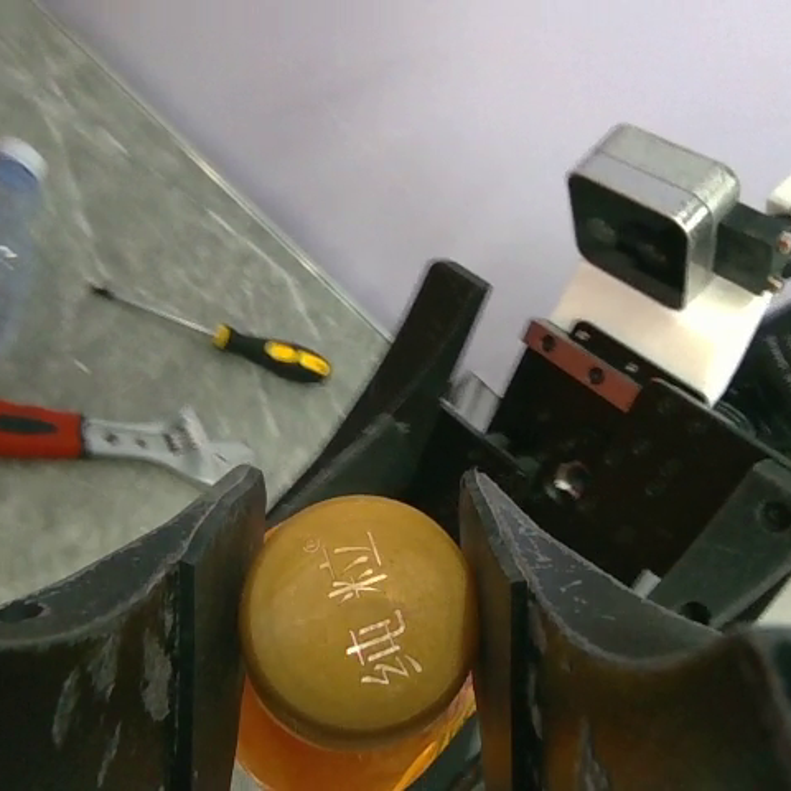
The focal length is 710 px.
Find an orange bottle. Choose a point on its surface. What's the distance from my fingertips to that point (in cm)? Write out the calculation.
Where the fingertips would meet: pixel (366, 483), depth ≈ 14.9 cm
Orange bottle: pixel (360, 585), depth ≈ 10.9 cm
Ahead = object depth - fingertip depth = 10.9 - 14.9 = -4.0 cm
Right of the fingertips ≈ 0.1 cm
Down from the fingertips ≈ 1.1 cm
Total distance = √(ahead² + right² + down²) = √((-4.0)² + 0.1² + 1.1²) = 4.1 cm
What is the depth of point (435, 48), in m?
0.597
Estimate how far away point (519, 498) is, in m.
0.232
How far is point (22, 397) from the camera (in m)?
0.455
